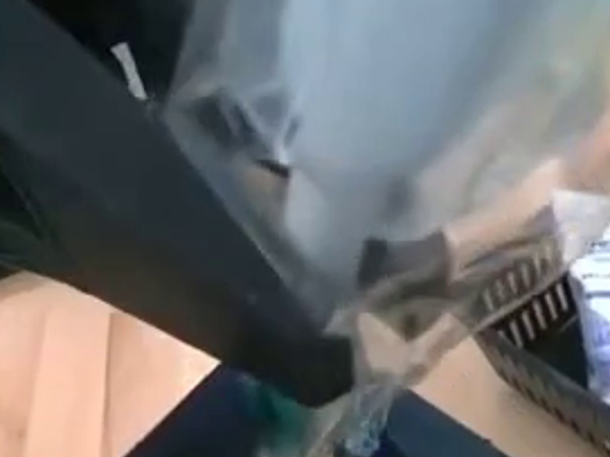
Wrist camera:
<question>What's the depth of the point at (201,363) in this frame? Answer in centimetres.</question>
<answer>38.2</answer>
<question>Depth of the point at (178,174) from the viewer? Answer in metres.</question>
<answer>0.066</answer>
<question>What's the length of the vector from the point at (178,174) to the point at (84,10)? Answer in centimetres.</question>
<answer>6.9</answer>
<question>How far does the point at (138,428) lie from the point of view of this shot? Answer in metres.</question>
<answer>0.360</answer>
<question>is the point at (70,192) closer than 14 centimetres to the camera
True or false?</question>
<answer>True.</answer>
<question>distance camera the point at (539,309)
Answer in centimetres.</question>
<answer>31.7</answer>
